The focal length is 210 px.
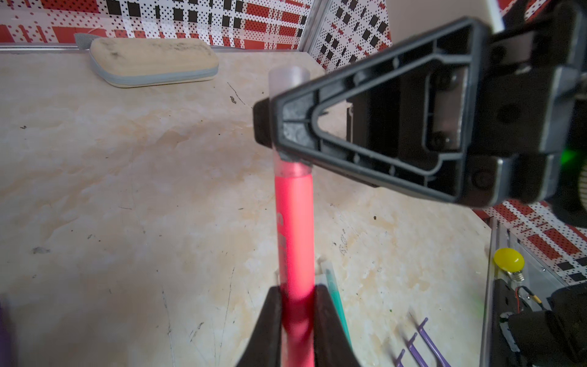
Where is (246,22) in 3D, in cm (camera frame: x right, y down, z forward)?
(-13.1, -39.1, 53.9)

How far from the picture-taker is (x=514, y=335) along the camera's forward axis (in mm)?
311

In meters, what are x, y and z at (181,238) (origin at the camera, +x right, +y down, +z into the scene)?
(-0.128, 0.060, 0.230)

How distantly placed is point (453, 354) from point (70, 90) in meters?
0.618

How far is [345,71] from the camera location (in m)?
0.069

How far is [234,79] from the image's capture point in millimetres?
438

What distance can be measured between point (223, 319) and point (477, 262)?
0.483 meters

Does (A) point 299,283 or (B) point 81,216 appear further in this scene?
(B) point 81,216

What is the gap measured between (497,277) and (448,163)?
0.501 metres

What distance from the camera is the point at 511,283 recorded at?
404mm

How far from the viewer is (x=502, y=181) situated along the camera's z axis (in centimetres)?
7.7

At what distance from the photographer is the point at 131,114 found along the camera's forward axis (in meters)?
0.292

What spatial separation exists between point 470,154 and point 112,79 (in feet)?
1.346

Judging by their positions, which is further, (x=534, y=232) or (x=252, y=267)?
(x=534, y=232)

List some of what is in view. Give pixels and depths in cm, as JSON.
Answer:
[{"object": "pink-red pen", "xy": [293, 229], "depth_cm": 7.7}]

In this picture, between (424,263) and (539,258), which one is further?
(539,258)

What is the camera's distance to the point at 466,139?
8.4 cm

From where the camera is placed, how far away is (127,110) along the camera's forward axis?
0.963 feet
